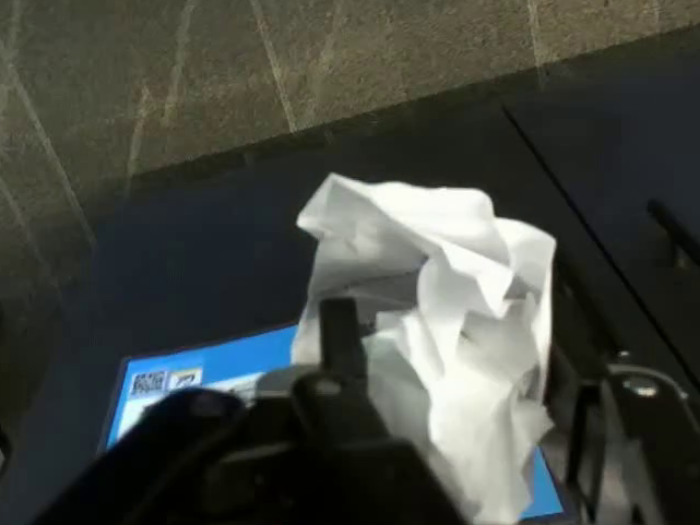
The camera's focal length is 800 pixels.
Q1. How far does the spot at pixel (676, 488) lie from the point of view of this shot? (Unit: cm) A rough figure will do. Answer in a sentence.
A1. I'd estimate 10 centimetres.

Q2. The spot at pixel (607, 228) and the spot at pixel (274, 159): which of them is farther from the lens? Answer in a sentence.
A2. The spot at pixel (274, 159) is deeper.

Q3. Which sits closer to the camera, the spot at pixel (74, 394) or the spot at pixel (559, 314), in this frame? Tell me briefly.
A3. Should be the spot at pixel (559, 314).

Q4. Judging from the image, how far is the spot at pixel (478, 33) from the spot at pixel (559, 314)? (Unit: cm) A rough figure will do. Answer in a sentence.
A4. I'd say 84 centimetres.

